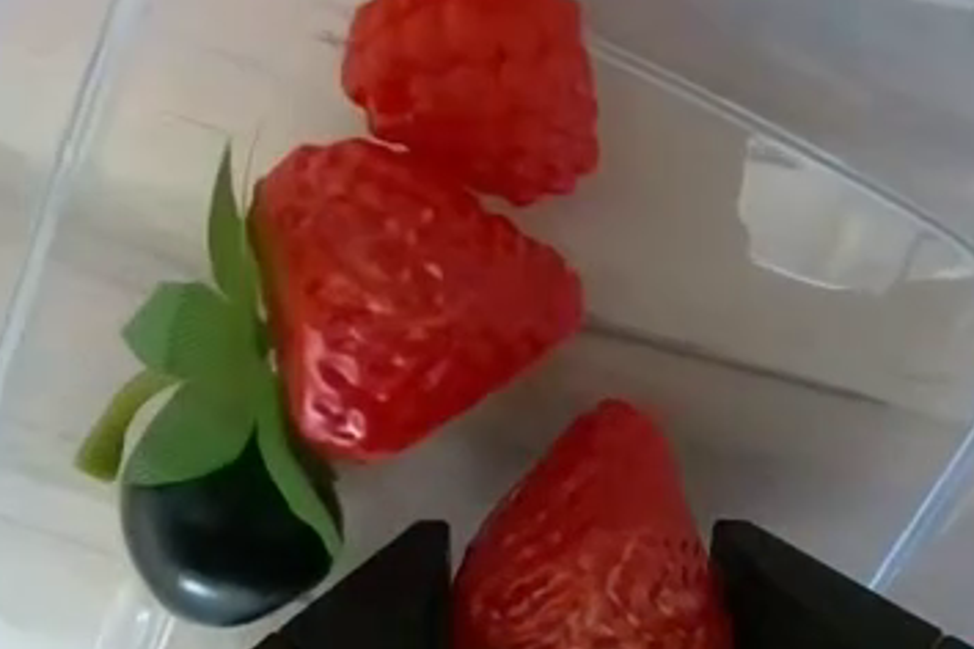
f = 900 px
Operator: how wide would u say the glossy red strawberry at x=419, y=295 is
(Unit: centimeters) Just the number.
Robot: 2.5
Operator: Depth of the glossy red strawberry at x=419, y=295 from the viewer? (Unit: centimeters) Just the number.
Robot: 8.5
